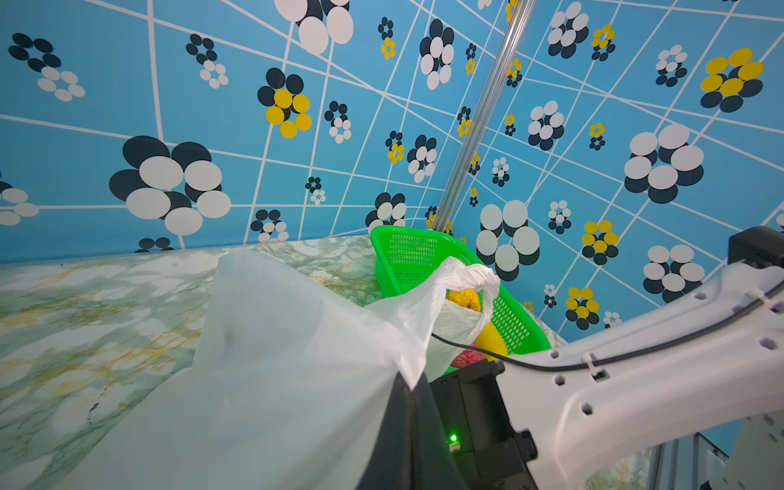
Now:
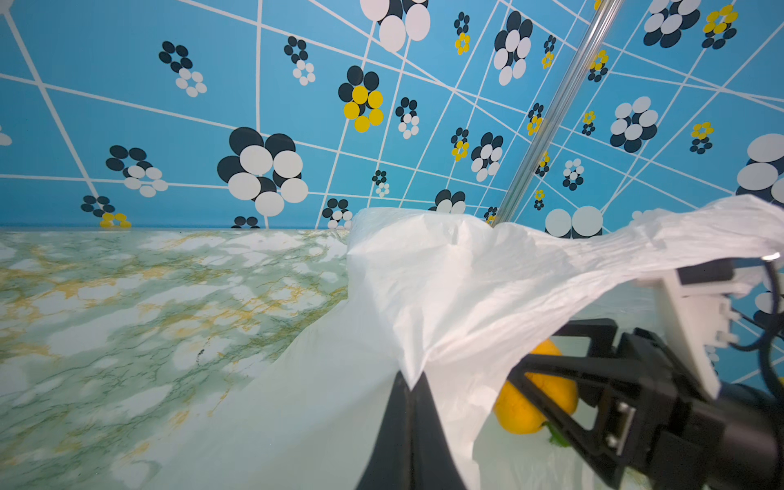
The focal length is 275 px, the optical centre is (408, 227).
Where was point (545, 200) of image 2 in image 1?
[478, 197]
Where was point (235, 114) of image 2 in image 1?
[128, 120]
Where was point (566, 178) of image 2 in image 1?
[495, 175]
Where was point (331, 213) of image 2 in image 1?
[261, 225]
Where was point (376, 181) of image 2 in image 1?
[310, 189]
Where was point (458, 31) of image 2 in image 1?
[383, 35]
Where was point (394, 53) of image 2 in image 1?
[318, 56]
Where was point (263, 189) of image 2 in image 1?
[175, 205]
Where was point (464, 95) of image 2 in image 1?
[395, 99]
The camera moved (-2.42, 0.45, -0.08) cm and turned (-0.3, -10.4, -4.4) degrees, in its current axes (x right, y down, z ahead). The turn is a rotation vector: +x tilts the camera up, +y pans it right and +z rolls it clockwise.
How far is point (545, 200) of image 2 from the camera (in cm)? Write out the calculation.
Match in image 1: (478, 197)
Lens distortion: small
Corrected for the turn = (478, 197) rotated by (0.3, 10.4, 4.4) degrees = (537, 201)
Shift in x = 537 - 545 = -8 px, too small to triangulate
Depth: about 84.2 cm
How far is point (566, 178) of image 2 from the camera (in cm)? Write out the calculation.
Match in image 1: (495, 175)
Lens distortion: small
Corrected for the turn = (495, 175) rotated by (0.3, 10.4, 4.4) degrees = (558, 179)
Shift in x = 558 - 566 = -8 px, too small to triangulate
Depth: about 79.2 cm
